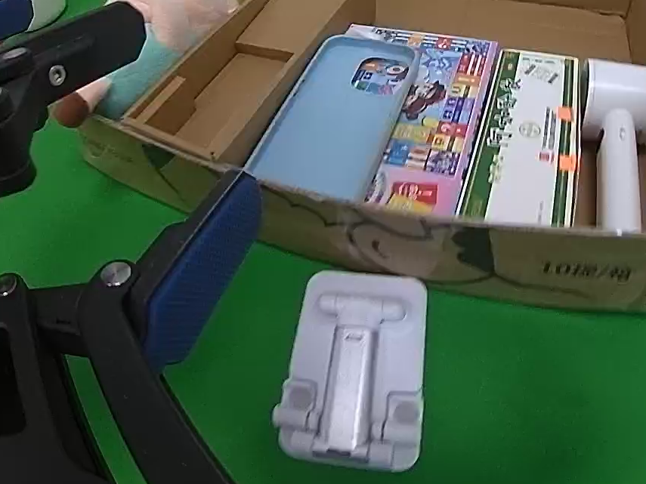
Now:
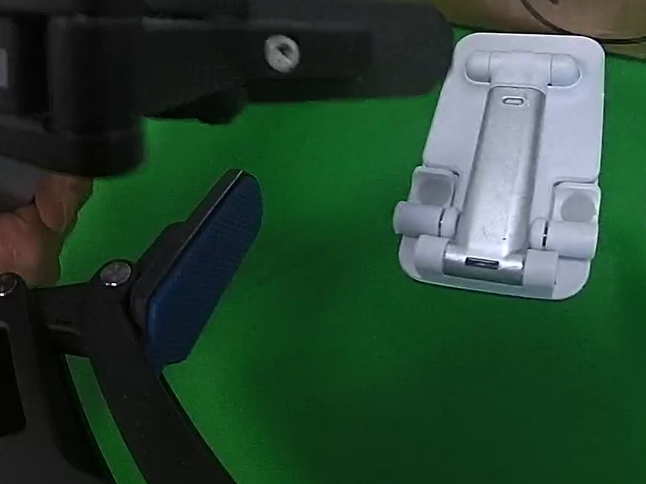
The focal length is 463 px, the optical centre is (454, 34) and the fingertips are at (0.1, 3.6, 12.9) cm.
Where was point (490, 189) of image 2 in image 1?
[339, 402]
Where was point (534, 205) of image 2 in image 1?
[374, 410]
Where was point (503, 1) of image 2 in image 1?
[346, 252]
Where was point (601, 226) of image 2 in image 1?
[425, 423]
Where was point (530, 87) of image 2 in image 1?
[365, 327]
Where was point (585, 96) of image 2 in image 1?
[410, 330]
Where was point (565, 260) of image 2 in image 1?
[399, 447]
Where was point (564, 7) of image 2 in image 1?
[393, 260]
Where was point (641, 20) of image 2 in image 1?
[455, 272]
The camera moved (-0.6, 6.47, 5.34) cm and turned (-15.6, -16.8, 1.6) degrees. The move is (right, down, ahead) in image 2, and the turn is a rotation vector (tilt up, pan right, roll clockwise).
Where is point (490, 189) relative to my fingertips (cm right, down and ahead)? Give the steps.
Same point in image 1: (339, 402)
Lens distortion: too large to triangulate
Depth by eye ≈ 14.3 cm
Right of the camera ≈ 1.1 cm
Down from the camera ≈ 5.0 cm
From the fingertips = (right, down, depth) − fingertips = (1.1, 5.0, 14.3) − (0.1, 3.6, 12.9) = (1.0, 1.4, 1.4) cm
Would closing now pinch that exact spot? maybe
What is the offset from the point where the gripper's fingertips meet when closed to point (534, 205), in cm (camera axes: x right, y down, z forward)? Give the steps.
Same point in image 1: (374, 410)
Lens distortion: too large to triangulate
Depth by eye ≈ 14.2 cm
Right of the camera ≈ 2.6 cm
Down from the camera ≈ 5.6 cm
From the fingertips = (right, down, depth) − fingertips = (2.6, 5.6, 14.2) − (0.1, 3.6, 12.9) = (2.5, 2.0, 1.3) cm
Would closing now pinch that exact spot? no
